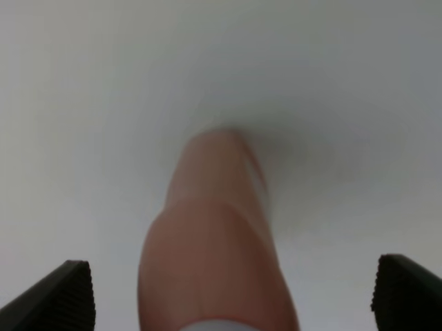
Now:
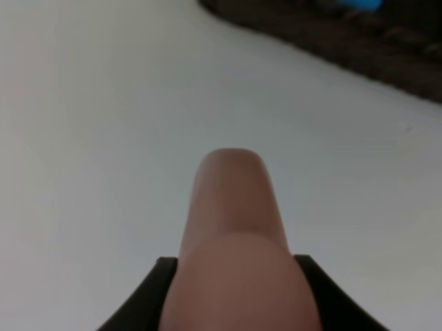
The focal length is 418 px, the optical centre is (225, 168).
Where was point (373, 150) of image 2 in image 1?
out of view
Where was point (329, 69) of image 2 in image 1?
out of view
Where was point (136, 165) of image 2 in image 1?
[182, 78]
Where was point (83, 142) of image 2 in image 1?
[95, 31]
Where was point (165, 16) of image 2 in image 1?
out of view
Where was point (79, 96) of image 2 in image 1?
out of view
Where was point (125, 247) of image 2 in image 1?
[163, 204]
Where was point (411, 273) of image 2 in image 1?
out of view
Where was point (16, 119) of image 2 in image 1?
out of view
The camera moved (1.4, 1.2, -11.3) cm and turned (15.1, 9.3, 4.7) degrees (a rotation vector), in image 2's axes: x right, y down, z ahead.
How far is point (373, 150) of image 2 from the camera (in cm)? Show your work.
Same point in image 1: out of view, so can't triangulate
Depth ≈ 29.1 cm
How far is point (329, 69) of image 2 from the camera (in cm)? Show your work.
Same point in image 1: out of view, so can't triangulate
Depth ≈ 28.0 cm
